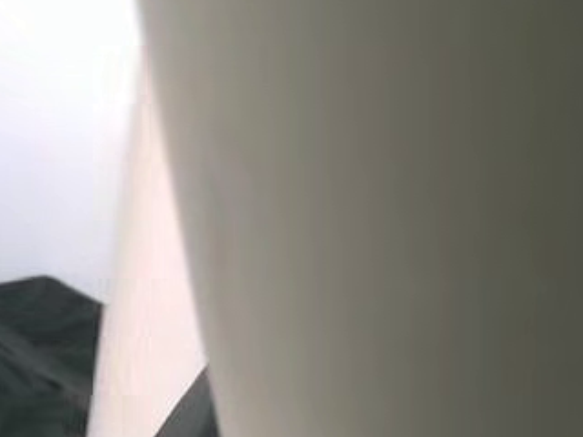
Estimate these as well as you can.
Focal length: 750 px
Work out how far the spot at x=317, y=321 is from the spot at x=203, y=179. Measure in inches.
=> Roughly 0.8 inches in a straight line.
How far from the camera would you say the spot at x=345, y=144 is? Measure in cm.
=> Maybe 5.6 centimetres.
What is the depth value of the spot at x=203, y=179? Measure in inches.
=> Its depth is about 3.0 inches.
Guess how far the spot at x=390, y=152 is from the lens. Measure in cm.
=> Estimated at 5.4 centimetres.
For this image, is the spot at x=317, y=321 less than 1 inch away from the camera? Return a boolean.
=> False
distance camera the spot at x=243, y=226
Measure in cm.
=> 6.5 centimetres, roughly.
